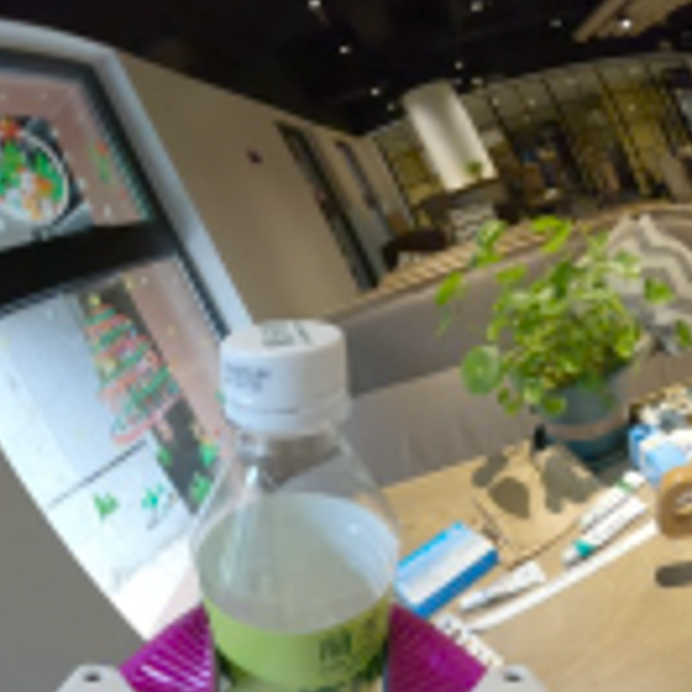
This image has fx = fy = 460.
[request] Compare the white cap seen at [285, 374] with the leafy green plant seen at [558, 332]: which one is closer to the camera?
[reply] white cap
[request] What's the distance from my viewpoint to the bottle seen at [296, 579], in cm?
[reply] 8.7
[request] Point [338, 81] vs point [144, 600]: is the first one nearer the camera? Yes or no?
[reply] no
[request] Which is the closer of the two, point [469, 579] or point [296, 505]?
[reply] point [296, 505]
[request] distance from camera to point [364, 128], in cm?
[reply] 568.8
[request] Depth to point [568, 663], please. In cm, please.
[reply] 26.9
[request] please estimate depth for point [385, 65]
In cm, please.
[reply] 449.1
